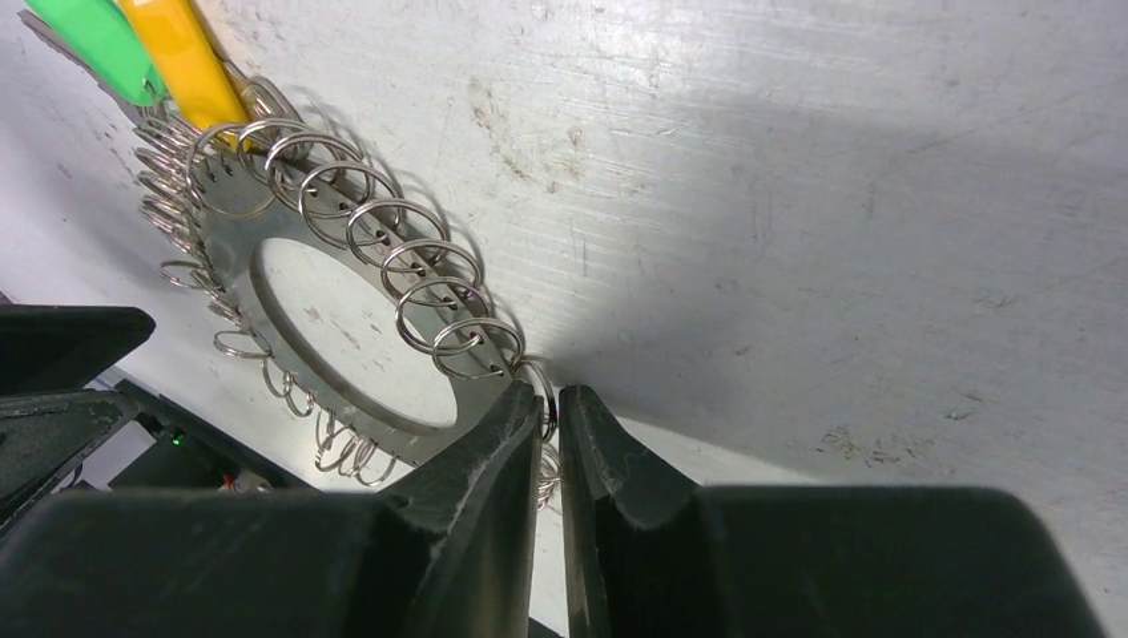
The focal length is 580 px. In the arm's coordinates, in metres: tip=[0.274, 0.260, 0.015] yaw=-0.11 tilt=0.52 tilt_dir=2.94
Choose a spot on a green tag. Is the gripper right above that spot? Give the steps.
Green tag: pixel (131, 76)
Where the gripper would land: (555, 378)
Gap right in the picture ≈ -0.127 m
Gap up in the picture ≈ 0.054 m
Picture right, in the arm's axes = (cos(yaw), sin(yaw)) = (cos(-0.11), sin(-0.11)) = (0.994, -0.110)
Picture up, in the arm's axes = (-sin(yaw), cos(yaw)) = (0.110, 0.994)
Move = gap right × picture right + gap up × picture up = -0.127 × (0.994, -0.110) + 0.054 × (0.110, 0.994) = (-0.120, 0.068) m
New position = tip + move = (0.274, 0.260) + (-0.120, 0.068) = (0.154, 0.328) m
Distance to move = √((-0.120)² + 0.068²) = 0.138 m
Lined up (within 0.02 m)? 0.138 ≥ 0.02, so no
